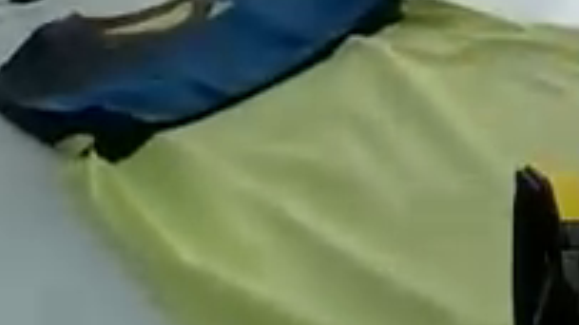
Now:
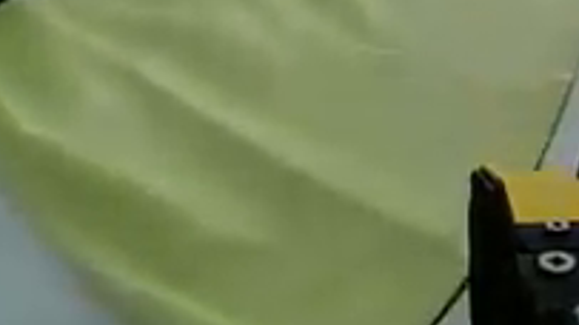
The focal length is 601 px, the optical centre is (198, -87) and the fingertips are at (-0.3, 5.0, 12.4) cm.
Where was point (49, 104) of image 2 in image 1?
[202, 235]
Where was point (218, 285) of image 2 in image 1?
out of view
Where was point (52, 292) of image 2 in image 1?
out of view
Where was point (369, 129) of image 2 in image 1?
[474, 255]
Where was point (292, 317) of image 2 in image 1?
out of view
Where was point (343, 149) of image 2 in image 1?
[452, 273]
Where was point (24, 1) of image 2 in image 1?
[169, 138]
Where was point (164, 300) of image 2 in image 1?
out of view
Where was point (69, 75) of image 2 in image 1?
[219, 210]
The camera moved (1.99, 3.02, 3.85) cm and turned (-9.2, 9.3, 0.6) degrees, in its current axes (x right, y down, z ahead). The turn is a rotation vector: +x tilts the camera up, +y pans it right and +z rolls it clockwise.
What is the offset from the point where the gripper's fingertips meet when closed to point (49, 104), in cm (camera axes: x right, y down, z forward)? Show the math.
Same point in image 1: (202, 235)
Lens distortion: too large to triangulate
Estimated depth: about 22.1 cm
Right of the camera: about -5.8 cm
Down from the camera: about 7.4 cm
Offset = (right, down, depth) - fingertips = (-5.8, 7.4, 22.1) - (-0.3, 5.0, 12.4) = (-5.5, 2.4, 9.7) cm
Would closing now pinch that exact spot? no
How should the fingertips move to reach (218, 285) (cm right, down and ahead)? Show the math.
Same point in image 1: out of view, so can't triangulate
Estimated depth: about 14.2 cm
Right of the camera: about 0.6 cm
Down from the camera: about 10.2 cm
Offset = (right, down, depth) - fingertips = (0.6, 10.2, 14.2) - (-0.3, 5.0, 12.4) = (0.9, 5.2, 1.8) cm
Would closing now pinch that exact spot? no
